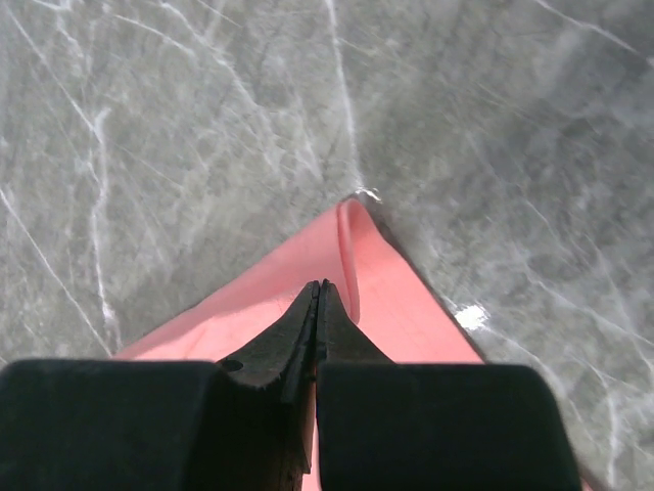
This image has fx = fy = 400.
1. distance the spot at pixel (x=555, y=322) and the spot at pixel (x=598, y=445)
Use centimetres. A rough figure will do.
I'd say 7 centimetres.
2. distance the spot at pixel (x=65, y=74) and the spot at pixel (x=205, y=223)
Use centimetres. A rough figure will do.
I'd say 13 centimetres.
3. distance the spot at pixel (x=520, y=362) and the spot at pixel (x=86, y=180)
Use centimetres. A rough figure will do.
I'd say 29 centimetres.
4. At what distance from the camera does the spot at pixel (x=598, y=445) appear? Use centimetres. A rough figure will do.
Close to 20 centimetres.
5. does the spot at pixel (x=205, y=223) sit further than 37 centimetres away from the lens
no
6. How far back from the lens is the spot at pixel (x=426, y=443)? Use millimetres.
It's 30 millimetres away.
